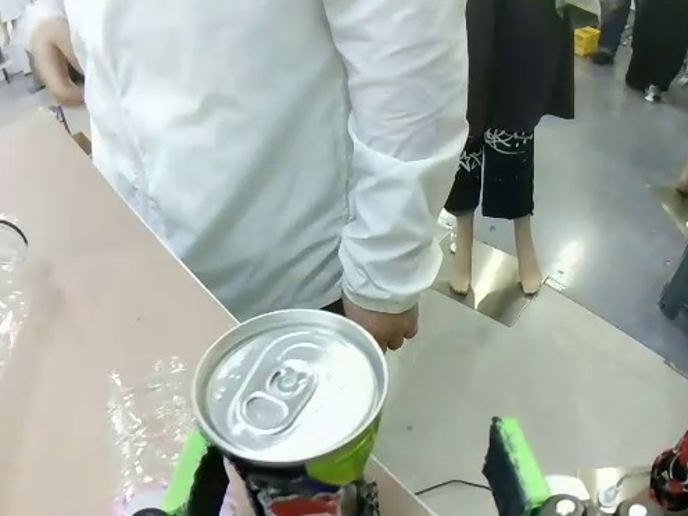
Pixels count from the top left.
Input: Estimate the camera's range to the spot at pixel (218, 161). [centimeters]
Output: Roughly 40.9 centimeters.
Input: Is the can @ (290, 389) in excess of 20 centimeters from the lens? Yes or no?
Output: no
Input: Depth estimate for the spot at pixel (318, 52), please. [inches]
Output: It's roughly 14.8 inches from the lens.
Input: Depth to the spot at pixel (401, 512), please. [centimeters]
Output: Estimated at 19.8 centimeters.
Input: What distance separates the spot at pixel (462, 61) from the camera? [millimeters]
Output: The depth is 367 millimeters.
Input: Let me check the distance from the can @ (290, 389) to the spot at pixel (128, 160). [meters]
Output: Just about 0.405 meters.
